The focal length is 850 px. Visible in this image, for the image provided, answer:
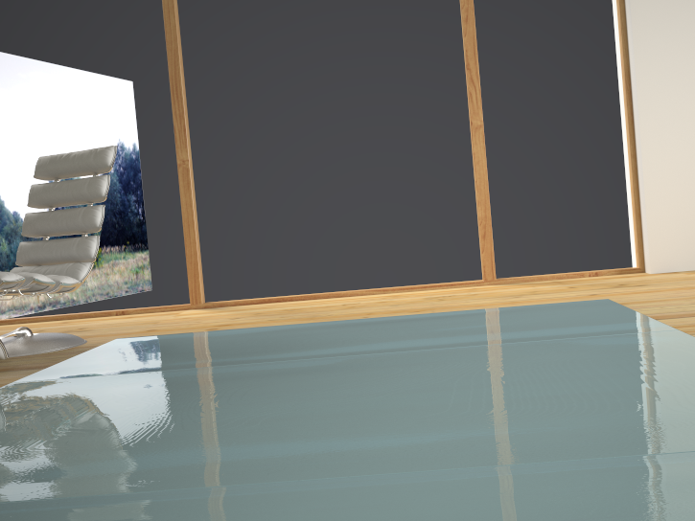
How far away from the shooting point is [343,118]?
539 cm

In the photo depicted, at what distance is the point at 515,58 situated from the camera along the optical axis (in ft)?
17.3

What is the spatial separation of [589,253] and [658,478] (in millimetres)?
4007

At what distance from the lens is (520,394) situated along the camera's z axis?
7.21 feet

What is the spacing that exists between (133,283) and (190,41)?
5.21 feet

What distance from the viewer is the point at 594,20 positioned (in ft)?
17.1

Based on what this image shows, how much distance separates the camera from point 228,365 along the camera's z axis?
10.2 ft

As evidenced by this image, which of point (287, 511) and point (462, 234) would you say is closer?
point (287, 511)

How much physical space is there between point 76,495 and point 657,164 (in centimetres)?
431

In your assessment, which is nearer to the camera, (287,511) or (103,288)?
(287,511)

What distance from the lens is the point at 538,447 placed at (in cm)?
170

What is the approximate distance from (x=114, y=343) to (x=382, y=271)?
1.91m

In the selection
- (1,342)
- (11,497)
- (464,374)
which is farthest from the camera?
(1,342)

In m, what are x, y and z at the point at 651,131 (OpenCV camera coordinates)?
(1.85, -0.79, 5.09)

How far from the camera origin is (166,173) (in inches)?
216

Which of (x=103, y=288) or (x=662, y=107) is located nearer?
(x=662, y=107)

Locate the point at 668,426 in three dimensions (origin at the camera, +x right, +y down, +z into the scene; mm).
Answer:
(673, 349, 1761)

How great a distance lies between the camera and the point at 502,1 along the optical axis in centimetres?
527

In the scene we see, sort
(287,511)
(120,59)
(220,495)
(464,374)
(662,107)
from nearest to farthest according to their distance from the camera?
(287,511), (220,495), (464,374), (662,107), (120,59)

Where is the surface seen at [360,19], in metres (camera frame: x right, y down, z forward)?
(0.09, -1.52, 5.34)

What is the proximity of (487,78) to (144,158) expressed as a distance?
2247mm

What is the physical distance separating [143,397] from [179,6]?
11.4 ft

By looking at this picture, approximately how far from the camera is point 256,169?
214 inches
